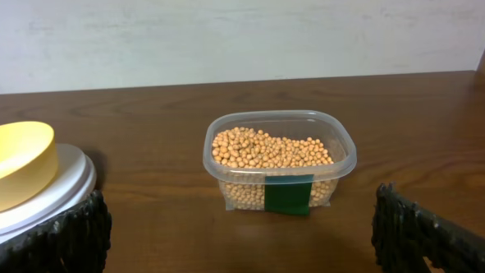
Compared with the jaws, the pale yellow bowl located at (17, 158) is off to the left.
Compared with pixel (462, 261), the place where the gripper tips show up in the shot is higher.
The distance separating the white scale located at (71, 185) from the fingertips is 11 inches.
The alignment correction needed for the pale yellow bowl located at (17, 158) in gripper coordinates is 11 inches left and 4 inches down.
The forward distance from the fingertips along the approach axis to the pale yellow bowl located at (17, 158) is 8 inches.
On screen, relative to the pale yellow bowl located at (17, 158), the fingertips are lower.
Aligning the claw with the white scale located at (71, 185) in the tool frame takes 7 inches left and 5 inches down.
